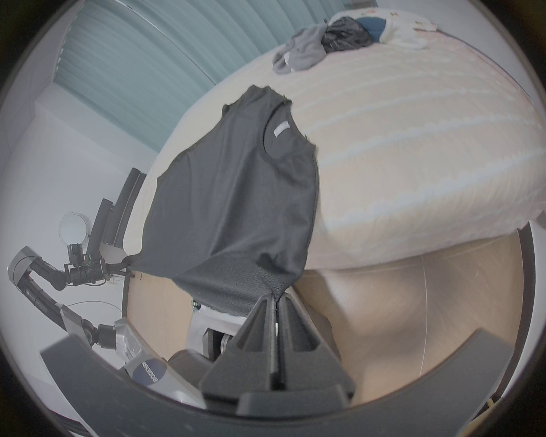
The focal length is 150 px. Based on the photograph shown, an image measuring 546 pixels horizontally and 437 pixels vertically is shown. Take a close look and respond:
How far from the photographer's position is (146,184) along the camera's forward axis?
0.756 metres

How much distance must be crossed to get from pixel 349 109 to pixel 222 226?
26.6cm

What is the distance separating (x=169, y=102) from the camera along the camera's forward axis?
130.6cm

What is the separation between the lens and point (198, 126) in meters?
0.566

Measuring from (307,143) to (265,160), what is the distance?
6.8 centimetres

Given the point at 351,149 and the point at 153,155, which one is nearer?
the point at 351,149

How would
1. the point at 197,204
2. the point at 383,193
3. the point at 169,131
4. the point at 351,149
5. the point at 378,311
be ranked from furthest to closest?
the point at 169,131 → the point at 378,311 → the point at 197,204 → the point at 351,149 → the point at 383,193

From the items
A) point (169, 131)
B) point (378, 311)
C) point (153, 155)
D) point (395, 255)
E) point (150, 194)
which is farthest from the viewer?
point (153, 155)

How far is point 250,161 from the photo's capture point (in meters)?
0.230

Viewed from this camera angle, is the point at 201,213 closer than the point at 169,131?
Yes

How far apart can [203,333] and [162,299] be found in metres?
0.992

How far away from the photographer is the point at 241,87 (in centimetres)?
51.0

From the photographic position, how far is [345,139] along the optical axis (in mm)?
165

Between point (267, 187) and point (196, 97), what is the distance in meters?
1.999

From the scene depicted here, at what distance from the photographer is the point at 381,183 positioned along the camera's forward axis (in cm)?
12.9

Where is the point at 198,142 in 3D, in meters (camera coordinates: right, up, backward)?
(-0.251, 0.259, -0.437)

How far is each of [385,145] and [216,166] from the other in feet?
0.980

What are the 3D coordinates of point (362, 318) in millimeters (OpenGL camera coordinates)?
(294, -324, -375)

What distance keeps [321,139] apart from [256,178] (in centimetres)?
11.0

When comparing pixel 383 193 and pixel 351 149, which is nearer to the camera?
pixel 383 193

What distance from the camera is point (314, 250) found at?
199mm

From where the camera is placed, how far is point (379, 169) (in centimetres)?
13.2

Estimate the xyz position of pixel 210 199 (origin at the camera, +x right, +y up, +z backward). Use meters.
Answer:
(-0.116, 0.037, -0.263)
